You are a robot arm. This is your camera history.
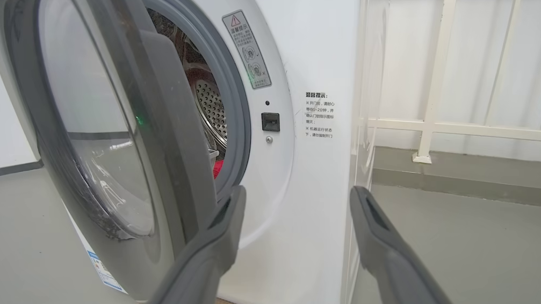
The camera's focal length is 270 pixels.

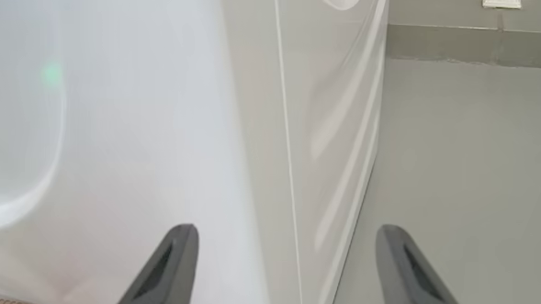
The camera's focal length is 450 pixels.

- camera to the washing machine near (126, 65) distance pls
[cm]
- about 18.9cm
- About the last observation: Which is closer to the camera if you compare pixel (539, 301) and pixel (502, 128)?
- pixel (539, 301)
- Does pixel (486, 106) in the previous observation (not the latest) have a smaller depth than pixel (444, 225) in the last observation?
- no
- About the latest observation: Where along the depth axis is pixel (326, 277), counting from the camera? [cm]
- about 44.2cm
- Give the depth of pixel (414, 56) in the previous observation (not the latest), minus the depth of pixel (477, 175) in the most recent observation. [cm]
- 47.9cm
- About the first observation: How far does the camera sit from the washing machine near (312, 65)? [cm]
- about 26.3cm
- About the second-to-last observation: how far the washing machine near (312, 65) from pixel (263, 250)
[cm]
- about 26.9cm
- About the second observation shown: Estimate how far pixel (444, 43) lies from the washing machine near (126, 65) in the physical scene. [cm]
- about 91.9cm
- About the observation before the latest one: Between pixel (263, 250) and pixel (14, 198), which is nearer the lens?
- pixel (263, 250)
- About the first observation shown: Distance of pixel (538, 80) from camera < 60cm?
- no
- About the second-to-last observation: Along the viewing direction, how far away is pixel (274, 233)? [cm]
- about 36.3cm
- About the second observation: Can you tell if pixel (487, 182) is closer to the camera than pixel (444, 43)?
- yes
